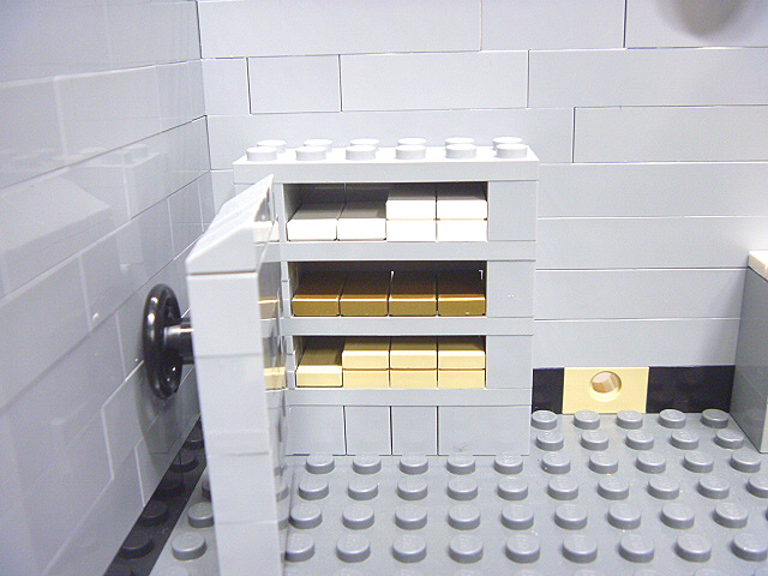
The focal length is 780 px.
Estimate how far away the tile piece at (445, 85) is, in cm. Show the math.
Edge pixels: (340, 83), (527, 79)
Physical span ≈ 3.3 cm
Apparent span = √((527 − 340)² + (83 − 79)²) = 187 px
Distance from the camera = focal length × physical span / apparent span = 780 × 3.3 / 187 = 13.8 cm
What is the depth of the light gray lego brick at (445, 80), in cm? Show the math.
Edge pixels: (340, 83), (527, 79)
Physical span ≈ 3.3 cm
Apparent span = √((527 − 340)² + (83 − 79)²) = 187 px
Distance from the camera = focal length × physical span / apparent span = 780 × 3.3 / 187 = 13.8 cm
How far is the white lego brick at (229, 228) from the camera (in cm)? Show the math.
Edge pixels: (272, 175), (199, 275)
Physical span ≈ 1.6 cm
Apparent span = √((272 − 199)² + (275 − 175)²) = 124 px
Distance from the camera = focal length × physical span / apparent span = 780 × 1.6 / 124 = 10.1 cm
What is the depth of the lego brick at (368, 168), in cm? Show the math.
Edge pixels: (233, 168), (539, 164)
Physical span ≈ 5.1 cm
Apparent span = √((539 − 233)² + (168 − 164)²) = 306 px
Distance from the camera = focal length × physical span / apparent span = 780 × 5.1 / 306 = 13.0 cm
